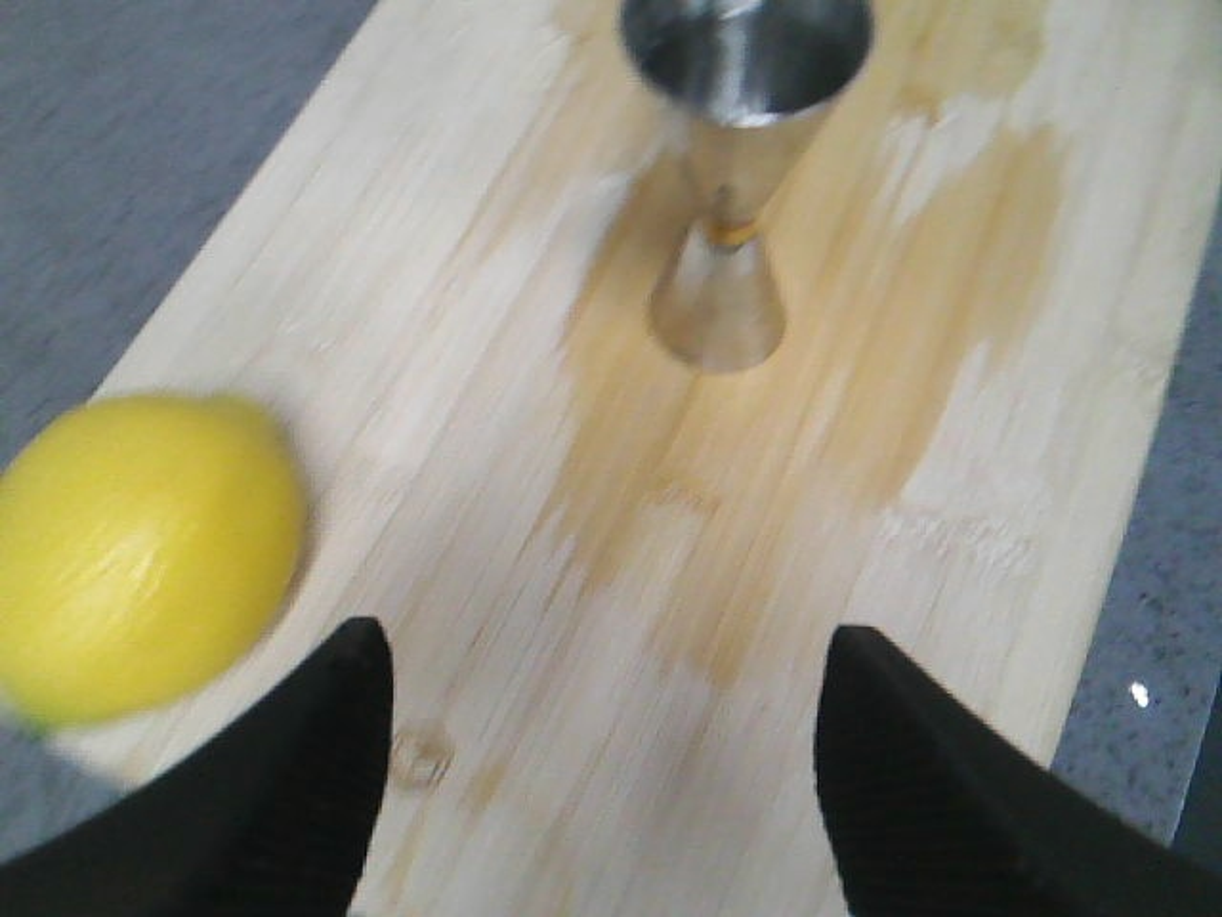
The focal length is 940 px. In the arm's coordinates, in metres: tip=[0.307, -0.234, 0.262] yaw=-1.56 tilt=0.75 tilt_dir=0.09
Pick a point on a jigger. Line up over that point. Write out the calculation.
Jigger: pixel (749, 75)
Going straight down, the gripper lands at: (627, 748)
Error right in the image ~ 0.024 m
Error up in the image ~ 0.123 m
Image right, in the arm's axes = (cos(yaw), sin(yaw)) = (cos(-1.56), sin(-1.56)) = (0.011, -1.000)
Image up, in the arm's axes = (-sin(yaw), cos(yaw)) = (1.000, 0.011)
Move = error right * image right + error up * image up = 0.024 * (0.011, -1.000) + 0.123 * (1.000, 0.011) = (0.123, -0.023) m
Goal = tip + move = (0.307, -0.234) + (0.123, -0.023) = (0.430, -0.257) m
Distance to move = sqrt(0.123**2 + (-0.023)**2) = 0.125 m
Lined up to begin with (within 0.02 m)? 0.125 >= 0.02, so no
